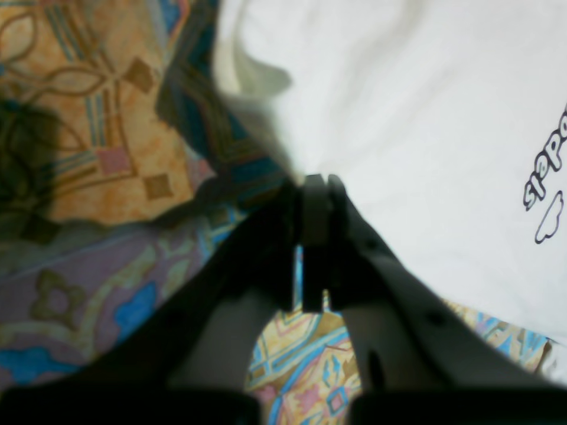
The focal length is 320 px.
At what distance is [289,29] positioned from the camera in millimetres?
107

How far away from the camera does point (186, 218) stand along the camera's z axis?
0.377ft

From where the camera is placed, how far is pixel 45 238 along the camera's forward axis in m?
0.098

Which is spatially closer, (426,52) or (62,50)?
(62,50)

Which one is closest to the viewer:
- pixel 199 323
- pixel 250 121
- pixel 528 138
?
pixel 199 323

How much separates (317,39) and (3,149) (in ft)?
0.321

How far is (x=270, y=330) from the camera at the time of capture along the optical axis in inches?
5.62

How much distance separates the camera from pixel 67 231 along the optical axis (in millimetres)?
99

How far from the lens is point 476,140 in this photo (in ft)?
0.540

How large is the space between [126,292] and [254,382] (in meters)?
0.071

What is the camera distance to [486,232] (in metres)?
0.187

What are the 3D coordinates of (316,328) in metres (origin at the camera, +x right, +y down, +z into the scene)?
(0.016, 0.057, 0.156)

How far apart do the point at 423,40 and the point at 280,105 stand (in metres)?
0.075

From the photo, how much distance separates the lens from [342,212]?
0.098 metres

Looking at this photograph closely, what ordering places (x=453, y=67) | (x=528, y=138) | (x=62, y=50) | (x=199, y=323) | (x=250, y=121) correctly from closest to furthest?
1. (x=199, y=323)
2. (x=62, y=50)
3. (x=250, y=121)
4. (x=453, y=67)
5. (x=528, y=138)

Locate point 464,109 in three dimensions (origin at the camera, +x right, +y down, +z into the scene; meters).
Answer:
(0.093, -0.053, 0.156)

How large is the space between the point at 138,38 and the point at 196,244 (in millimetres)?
66

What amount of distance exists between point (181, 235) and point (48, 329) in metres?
0.047

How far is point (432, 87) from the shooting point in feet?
0.466

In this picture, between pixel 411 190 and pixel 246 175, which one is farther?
pixel 411 190

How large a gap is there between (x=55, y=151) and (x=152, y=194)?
0.027 m

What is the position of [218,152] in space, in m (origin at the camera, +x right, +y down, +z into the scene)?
(-0.022, -0.021, 0.114)

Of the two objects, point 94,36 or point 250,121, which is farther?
point 250,121
